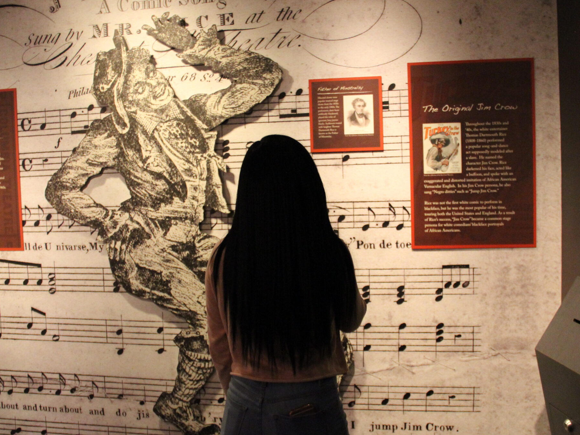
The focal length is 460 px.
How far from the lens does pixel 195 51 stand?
234 centimetres

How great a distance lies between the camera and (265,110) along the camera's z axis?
90.4 inches

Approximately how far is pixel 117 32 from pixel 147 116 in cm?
46

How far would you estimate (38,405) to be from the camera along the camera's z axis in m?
2.55

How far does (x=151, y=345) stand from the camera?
2426mm

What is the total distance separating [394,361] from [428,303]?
33 cm

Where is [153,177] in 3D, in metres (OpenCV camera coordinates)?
(-0.69, -0.20, 2.38)

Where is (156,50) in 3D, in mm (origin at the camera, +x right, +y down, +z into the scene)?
(-671, -842, 2392)

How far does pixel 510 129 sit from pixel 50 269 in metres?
2.46

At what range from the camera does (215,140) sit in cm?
233

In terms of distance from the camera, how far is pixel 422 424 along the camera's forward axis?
2193mm

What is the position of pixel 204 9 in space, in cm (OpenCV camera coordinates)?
(-42, -103, 235)

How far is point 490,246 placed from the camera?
84.8 inches

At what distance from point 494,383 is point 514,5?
1780 mm

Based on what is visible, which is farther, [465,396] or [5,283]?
[5,283]

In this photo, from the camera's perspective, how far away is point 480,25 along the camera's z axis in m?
2.15

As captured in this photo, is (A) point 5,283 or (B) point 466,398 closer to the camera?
(B) point 466,398

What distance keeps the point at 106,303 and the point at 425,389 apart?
1707 millimetres

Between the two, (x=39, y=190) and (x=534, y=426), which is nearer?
(x=534, y=426)

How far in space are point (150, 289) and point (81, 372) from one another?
640 mm

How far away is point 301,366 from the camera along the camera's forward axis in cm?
129
